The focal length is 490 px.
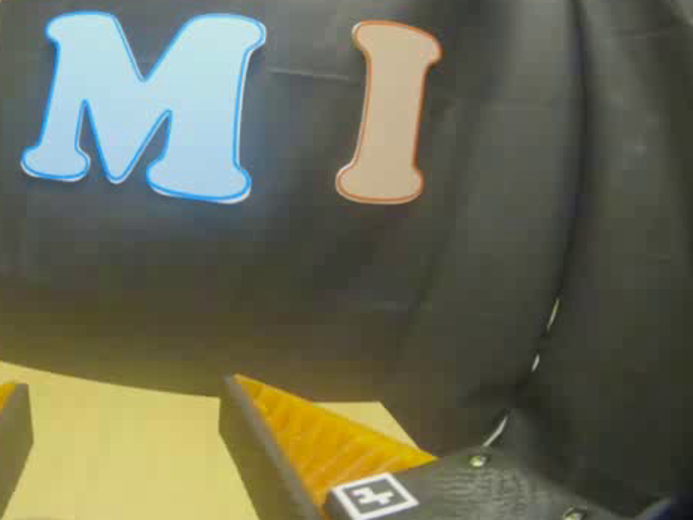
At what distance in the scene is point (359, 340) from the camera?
80.0cm

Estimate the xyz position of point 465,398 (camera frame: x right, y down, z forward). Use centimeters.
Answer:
(25.4, 29.7, 87.4)

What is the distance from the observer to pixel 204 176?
2.113ft

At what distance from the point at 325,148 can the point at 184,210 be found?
0.234m

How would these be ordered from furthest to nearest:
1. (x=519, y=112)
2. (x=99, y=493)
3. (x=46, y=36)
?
(x=519, y=112)
(x=46, y=36)
(x=99, y=493)

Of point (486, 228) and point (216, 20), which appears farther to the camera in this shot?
point (486, 228)

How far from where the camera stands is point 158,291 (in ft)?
2.240

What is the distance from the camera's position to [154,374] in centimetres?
72.0

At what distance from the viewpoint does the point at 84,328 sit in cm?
66.8

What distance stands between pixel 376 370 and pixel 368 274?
19.8 cm

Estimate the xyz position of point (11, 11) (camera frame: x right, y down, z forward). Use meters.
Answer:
(-0.517, -0.467, 0.536)

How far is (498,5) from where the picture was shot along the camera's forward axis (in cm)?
76.1

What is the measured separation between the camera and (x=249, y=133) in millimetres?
652

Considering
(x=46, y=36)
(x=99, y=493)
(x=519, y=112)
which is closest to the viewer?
(x=99, y=493)

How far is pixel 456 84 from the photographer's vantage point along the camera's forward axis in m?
0.752

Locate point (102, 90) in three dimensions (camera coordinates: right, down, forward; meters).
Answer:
(-0.350, -0.286, 0.594)

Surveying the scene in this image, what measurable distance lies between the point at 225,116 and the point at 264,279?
279mm

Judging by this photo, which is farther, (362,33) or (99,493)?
(362,33)

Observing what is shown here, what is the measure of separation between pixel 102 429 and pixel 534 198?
31.59 inches

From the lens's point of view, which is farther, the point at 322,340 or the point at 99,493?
the point at 322,340

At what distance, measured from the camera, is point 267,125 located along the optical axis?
2.154ft

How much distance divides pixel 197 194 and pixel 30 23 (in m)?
0.436

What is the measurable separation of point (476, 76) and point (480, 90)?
26 millimetres
